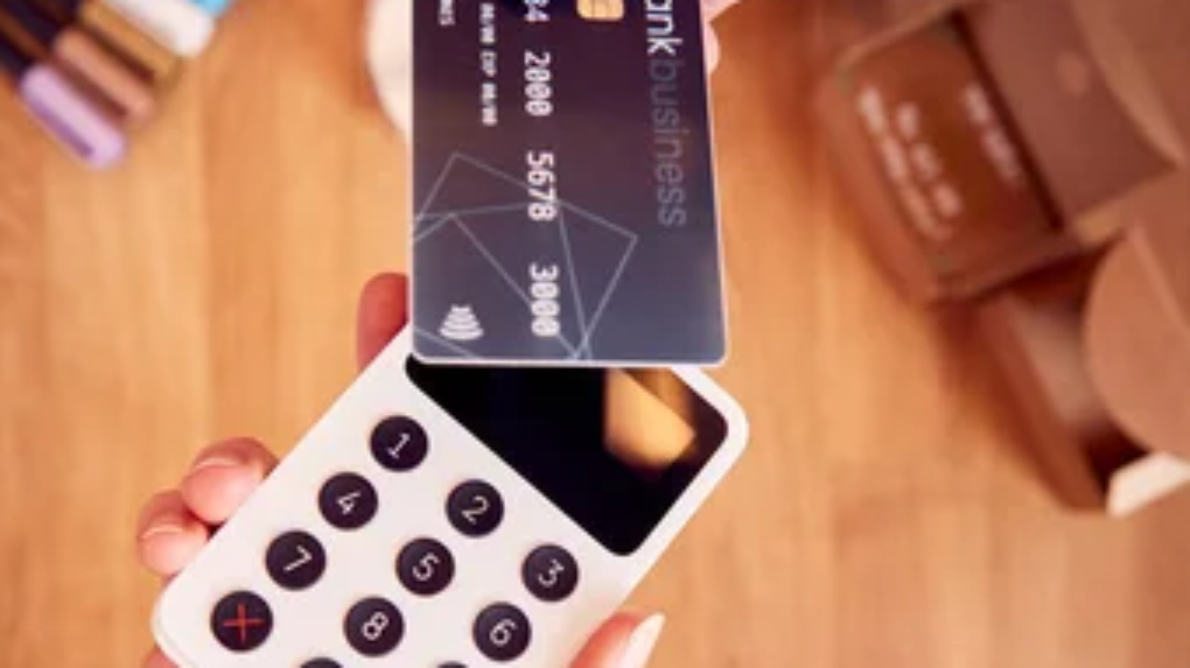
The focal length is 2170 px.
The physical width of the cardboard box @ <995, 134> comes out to 9.4 cm.
